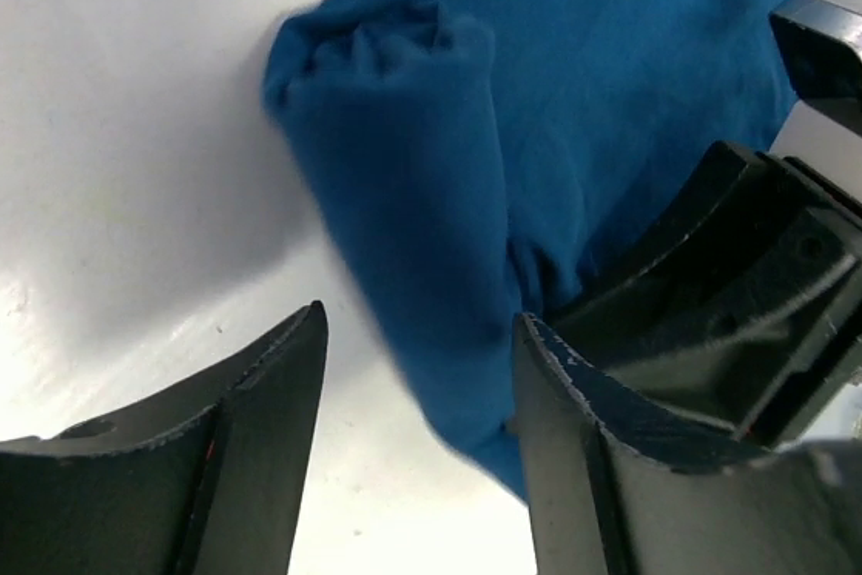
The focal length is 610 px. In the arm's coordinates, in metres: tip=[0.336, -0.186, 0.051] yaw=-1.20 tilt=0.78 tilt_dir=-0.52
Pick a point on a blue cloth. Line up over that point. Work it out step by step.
Blue cloth: at (441, 90)
Going straight down, the gripper lands at: (362, 283)
Error right in the image ≈ 0.016 m
Error up in the image ≈ 0.053 m
Image right, in the arm's axes = (cos(yaw), sin(yaw)) = (cos(-1.20), sin(-1.20)) = (0.362, -0.932)
Image up, in the arm's axes = (-sin(yaw), cos(yaw)) = (0.932, 0.362)
Move = error right × image right + error up × image up = 0.016 × (0.362, -0.932) + 0.053 × (0.932, 0.362) = (0.055, 0.004) m
New position = tip + move = (0.336, -0.186) + (0.055, 0.004) = (0.391, -0.182) m
Length of the move = √(0.055² + 0.004²) = 0.055 m
Lined up before the move (within 0.02 m)? 0.055 ≥ 0.02, so no
